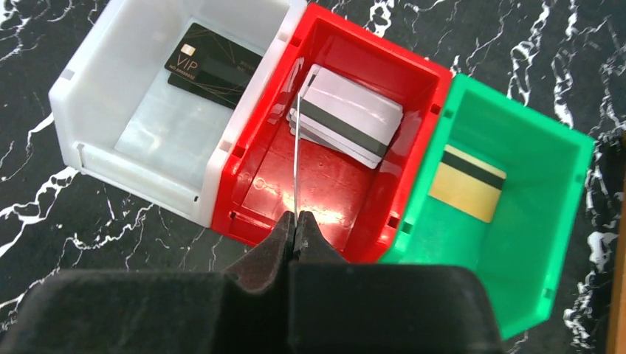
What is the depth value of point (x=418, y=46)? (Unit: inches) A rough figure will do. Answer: In camera coordinates, point (x=418, y=46) has a depth of 13 in.
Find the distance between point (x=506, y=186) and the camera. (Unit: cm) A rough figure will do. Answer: The depth of point (x=506, y=186) is 30 cm.
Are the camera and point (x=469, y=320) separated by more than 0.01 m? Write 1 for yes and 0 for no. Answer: 1
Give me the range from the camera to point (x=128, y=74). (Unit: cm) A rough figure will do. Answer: From where the picture was taken, point (x=128, y=74) is about 25 cm away.
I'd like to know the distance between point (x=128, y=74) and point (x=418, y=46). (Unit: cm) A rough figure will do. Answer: A string stretched from point (x=128, y=74) to point (x=418, y=46) would measure 27 cm.
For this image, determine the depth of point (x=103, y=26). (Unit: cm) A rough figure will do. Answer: The camera is separated from point (x=103, y=26) by 21 cm.
